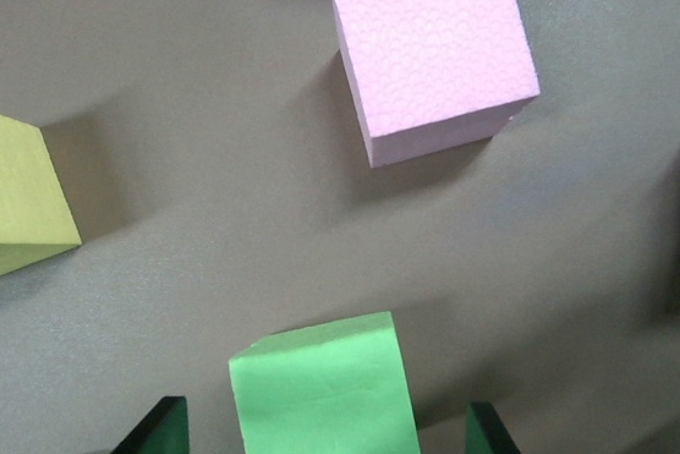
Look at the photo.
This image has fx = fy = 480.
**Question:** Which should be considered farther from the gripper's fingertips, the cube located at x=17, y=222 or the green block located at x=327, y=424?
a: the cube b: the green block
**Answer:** a

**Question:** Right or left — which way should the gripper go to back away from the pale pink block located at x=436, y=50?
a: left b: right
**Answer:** a

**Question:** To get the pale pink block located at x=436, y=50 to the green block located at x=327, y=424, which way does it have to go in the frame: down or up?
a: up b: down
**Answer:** b

